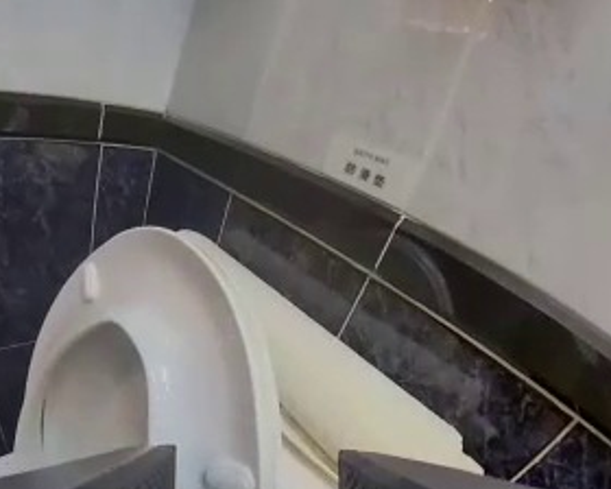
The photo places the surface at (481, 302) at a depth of 27.4cm.
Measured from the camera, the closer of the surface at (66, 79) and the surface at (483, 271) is the surface at (483, 271).
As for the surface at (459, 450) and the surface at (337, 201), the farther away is the surface at (337, 201).
